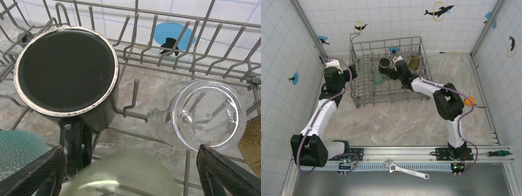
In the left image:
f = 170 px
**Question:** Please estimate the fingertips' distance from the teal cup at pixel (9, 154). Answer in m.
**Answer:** 0.105 m

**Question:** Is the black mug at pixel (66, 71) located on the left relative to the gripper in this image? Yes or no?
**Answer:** yes

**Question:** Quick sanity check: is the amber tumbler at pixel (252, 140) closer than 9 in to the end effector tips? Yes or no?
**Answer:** yes

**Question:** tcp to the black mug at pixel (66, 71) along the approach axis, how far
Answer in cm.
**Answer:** 5.5 cm

